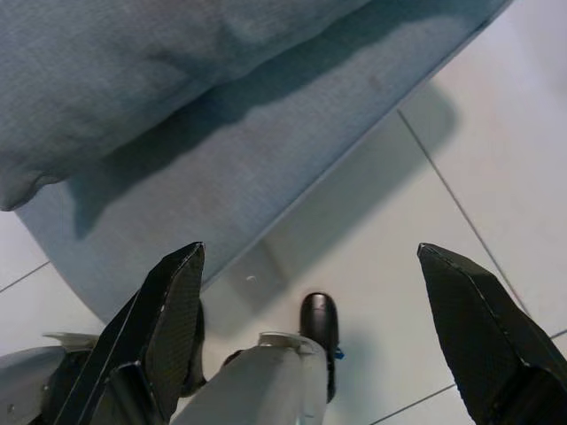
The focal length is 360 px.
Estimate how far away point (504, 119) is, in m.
0.630
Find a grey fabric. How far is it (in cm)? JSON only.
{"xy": [239, 155], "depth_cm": 26.5}
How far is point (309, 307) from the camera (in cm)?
64.3
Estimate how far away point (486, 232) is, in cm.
60.8
